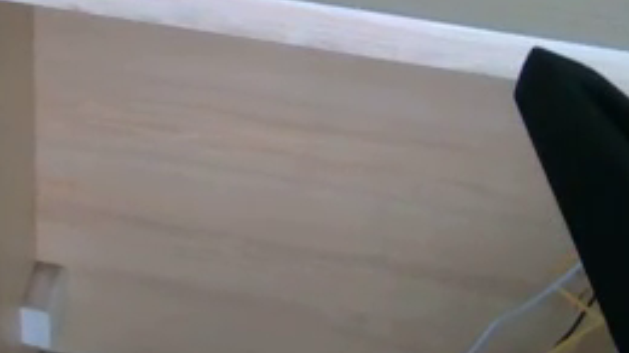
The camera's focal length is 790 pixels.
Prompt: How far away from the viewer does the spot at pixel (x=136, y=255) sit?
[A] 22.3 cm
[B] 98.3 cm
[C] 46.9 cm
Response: [B] 98.3 cm

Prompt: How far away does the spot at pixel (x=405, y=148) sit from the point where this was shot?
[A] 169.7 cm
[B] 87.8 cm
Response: [B] 87.8 cm

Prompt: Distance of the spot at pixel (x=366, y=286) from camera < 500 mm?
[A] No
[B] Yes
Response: [A] No

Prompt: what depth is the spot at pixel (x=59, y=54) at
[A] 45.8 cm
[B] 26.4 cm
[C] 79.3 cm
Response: [C] 79.3 cm

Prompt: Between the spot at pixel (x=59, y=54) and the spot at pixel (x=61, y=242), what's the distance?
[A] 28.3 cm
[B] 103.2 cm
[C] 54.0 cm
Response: [A] 28.3 cm

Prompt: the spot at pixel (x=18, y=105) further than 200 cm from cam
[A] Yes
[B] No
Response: [B] No

